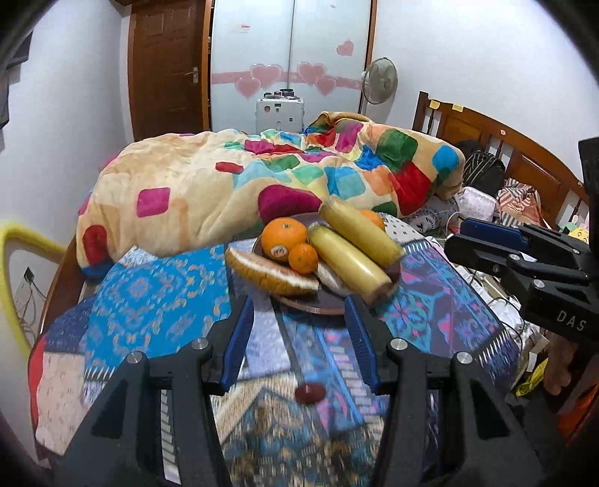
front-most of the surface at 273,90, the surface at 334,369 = surface at 334,369
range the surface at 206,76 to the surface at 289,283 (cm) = 194
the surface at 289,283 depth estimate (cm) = 23
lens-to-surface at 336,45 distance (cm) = 150
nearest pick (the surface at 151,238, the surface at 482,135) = surface at 151,238
